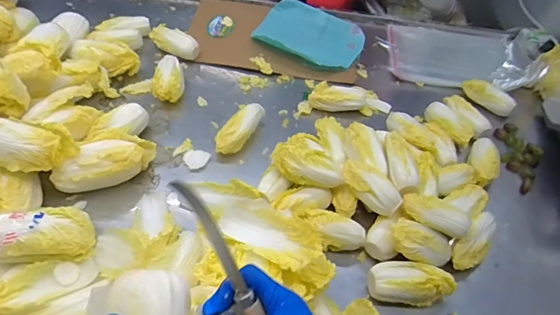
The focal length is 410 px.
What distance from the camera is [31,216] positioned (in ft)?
1.85

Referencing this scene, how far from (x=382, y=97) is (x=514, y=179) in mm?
326

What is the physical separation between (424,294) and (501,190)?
339 mm

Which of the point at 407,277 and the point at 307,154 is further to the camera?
the point at 307,154

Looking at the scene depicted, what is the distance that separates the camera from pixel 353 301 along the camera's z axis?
1.918 feet

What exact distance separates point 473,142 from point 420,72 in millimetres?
256

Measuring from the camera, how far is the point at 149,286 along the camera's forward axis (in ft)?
1.08

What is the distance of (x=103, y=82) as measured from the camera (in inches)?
33.48

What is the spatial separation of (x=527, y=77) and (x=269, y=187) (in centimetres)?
68.9

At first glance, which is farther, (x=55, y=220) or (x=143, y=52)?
(x=143, y=52)

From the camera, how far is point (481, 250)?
0.64 metres

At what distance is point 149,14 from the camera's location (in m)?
1.10

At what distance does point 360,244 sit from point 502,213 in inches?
11.78

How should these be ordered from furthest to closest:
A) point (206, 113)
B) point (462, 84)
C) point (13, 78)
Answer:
1. point (462, 84)
2. point (206, 113)
3. point (13, 78)

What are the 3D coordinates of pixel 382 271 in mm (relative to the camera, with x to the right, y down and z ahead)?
(148, 164, 588)

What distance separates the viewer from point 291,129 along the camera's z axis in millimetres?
855

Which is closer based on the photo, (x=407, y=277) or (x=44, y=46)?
(x=407, y=277)

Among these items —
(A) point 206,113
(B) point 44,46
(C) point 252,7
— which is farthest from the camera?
(C) point 252,7

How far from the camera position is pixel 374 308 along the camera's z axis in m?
0.57

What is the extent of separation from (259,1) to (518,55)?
0.72 meters

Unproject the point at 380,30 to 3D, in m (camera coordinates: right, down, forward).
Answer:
(0.275, -0.348, 1.109)

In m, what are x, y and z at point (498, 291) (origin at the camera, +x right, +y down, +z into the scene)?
(0.339, 0.207, 0.632)

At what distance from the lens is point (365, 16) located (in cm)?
115.2
